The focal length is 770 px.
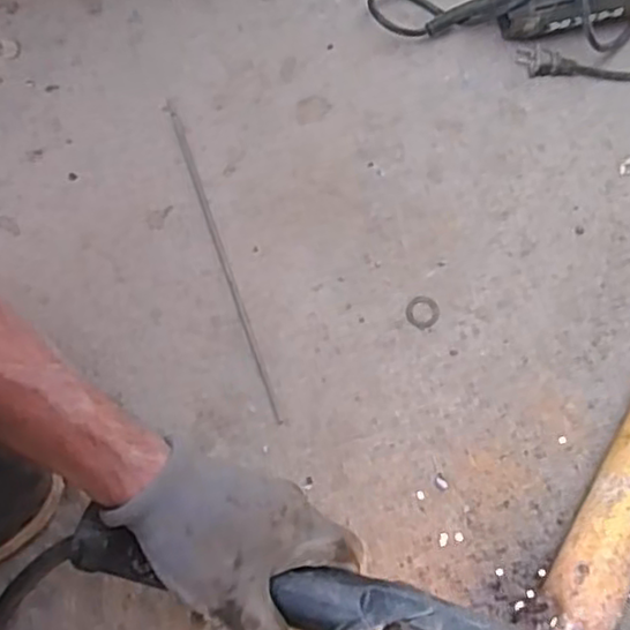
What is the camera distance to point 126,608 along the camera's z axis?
51.2 centimetres

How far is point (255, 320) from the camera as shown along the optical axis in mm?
590

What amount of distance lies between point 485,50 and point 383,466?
15.50 inches

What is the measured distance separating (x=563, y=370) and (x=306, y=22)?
392 mm

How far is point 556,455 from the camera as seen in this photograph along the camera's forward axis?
554 mm

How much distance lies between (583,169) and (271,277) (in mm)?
288

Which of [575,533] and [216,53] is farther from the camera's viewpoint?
[216,53]

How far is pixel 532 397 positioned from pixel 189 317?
0.266 meters

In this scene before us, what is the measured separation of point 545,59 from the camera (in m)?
0.680

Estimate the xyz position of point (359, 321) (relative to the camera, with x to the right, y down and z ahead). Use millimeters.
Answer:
(36, 4, 593)

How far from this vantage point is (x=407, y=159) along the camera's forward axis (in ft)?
2.131

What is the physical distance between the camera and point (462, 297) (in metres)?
0.600

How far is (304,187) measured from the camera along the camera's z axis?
0.637 m

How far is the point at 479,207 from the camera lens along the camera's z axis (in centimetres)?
63.3

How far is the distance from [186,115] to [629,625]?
1.710 ft

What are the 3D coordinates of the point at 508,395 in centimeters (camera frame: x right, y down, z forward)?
(14.7, 6.0, 57.0)

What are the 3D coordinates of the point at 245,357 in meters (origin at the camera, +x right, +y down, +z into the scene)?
(-0.051, 0.031, 0.580)

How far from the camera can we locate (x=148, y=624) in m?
0.507

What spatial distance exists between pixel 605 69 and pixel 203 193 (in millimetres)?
384

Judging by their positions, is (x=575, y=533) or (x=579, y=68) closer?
(x=575, y=533)
